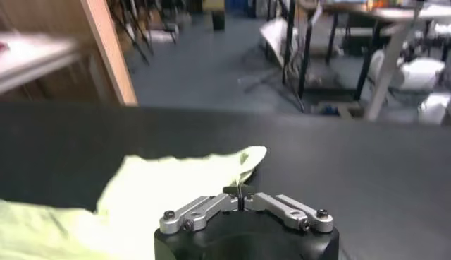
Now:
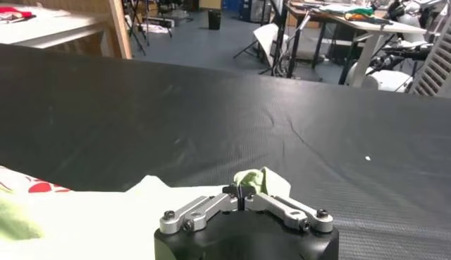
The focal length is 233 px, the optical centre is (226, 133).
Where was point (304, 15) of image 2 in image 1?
[314, 8]
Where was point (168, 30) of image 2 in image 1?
[171, 36]
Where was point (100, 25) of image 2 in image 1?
[86, 48]
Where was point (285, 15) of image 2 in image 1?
[293, 9]
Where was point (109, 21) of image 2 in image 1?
[96, 42]
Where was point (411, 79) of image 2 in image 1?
[444, 65]
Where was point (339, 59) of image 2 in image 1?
[355, 49]
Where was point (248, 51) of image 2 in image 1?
[256, 50]
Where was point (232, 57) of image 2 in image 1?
[240, 58]
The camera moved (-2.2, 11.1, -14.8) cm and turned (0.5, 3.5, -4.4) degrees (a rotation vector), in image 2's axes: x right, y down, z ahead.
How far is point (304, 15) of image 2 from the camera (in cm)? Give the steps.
Match in image 1: (314, 8)
Lens distortion: small
Corrected for the turn = (314, 8) rotated by (-0.5, -3.5, 4.4) degrees = (307, 20)
Parallax in y = 20 - 15 = 5 px, too small to triangulate
Estimated depth ≈ 182.5 cm
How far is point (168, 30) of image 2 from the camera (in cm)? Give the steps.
Match in image 1: (171, 36)
Lens distortion: small
Corrected for the turn = (171, 36) rotated by (-0.5, -3.5, 4.4) degrees = (164, 32)
Parallax in x = 164 - 168 = -4 px, too small to triangulate
Estimated depth ≈ 433.0 cm
